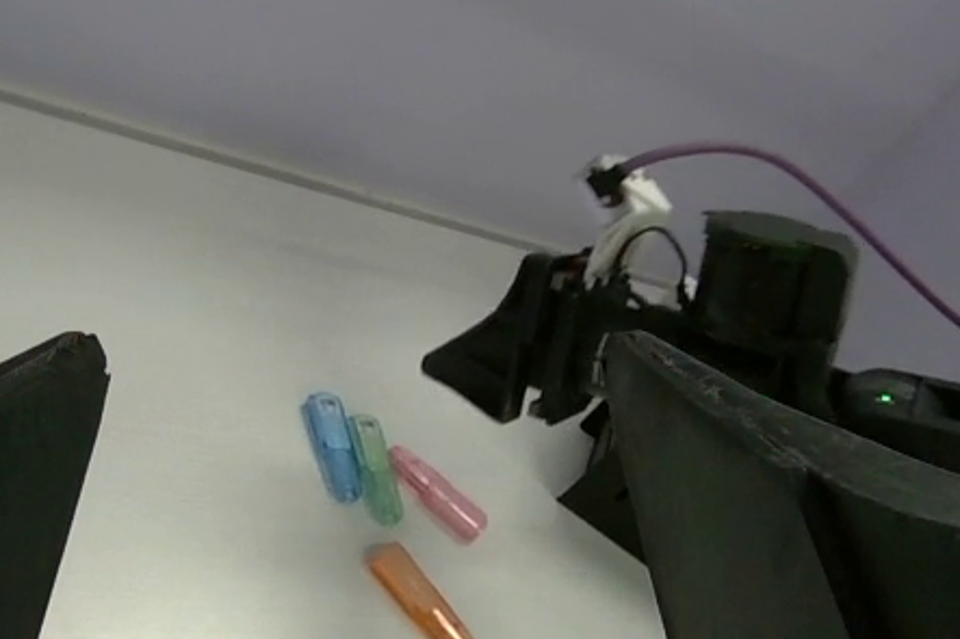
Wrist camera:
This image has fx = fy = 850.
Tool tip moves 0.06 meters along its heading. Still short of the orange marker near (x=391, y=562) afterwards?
yep

